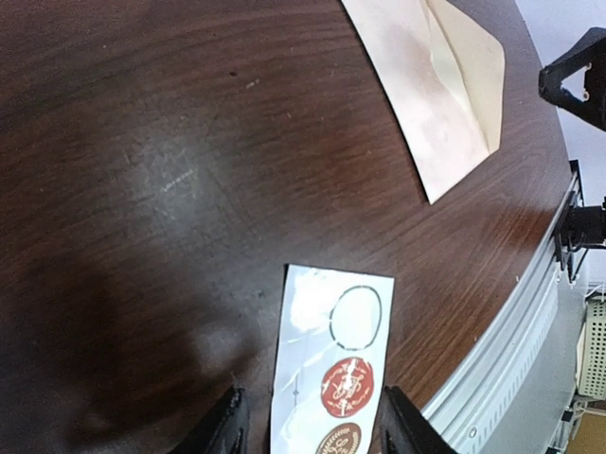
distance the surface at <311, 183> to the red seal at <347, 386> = 10.1 cm
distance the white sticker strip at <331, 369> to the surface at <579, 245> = 48.3 cm
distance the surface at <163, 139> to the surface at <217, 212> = 3.5 cm
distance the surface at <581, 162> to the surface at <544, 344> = 44.5 cm
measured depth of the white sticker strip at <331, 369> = 14.2 cm
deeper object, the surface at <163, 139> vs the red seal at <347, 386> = the red seal at <347, 386>
